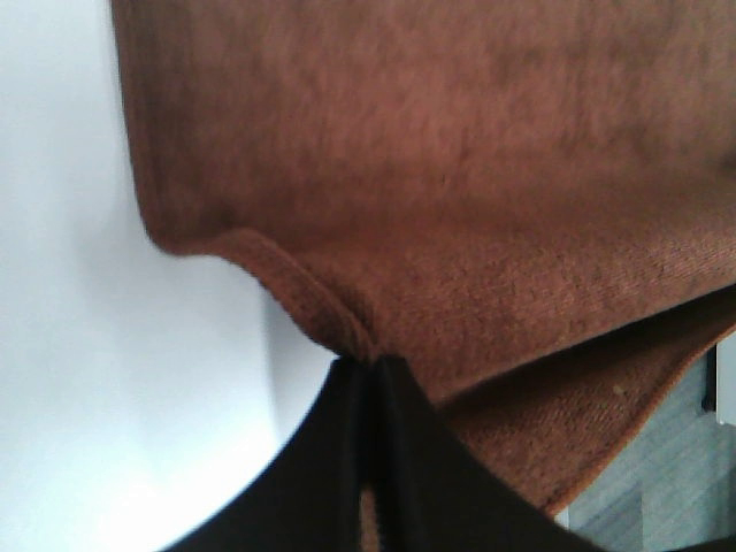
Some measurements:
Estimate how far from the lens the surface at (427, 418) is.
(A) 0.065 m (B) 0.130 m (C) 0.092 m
C
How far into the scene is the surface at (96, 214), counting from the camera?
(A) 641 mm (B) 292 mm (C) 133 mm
C
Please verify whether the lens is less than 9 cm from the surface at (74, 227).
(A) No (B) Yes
A
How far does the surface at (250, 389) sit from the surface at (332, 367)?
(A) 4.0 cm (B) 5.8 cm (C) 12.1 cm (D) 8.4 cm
B
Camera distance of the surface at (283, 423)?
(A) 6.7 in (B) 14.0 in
A
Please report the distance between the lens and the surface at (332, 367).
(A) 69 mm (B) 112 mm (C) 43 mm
B
